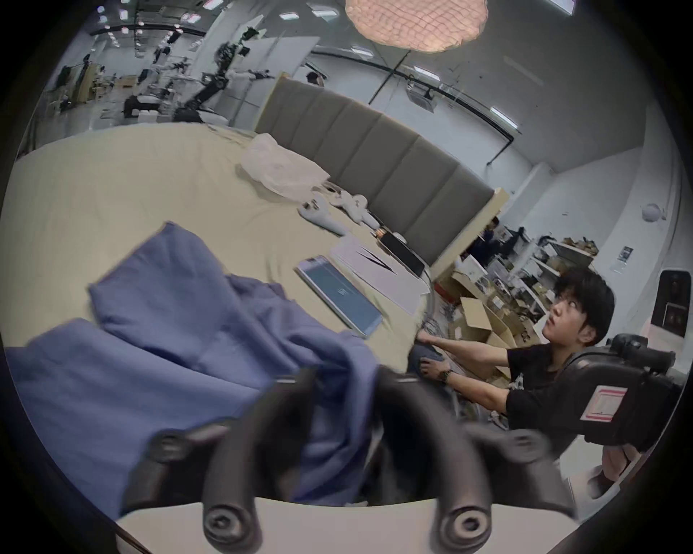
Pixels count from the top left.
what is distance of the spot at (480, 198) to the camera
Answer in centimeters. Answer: 55.5 centimeters
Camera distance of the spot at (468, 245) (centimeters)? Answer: 63.3 centimeters
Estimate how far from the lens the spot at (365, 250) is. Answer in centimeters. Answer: 48.3 centimeters
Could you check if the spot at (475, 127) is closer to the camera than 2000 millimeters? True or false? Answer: false
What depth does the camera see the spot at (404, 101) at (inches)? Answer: 212.9 inches
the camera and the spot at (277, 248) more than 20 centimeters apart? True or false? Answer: true
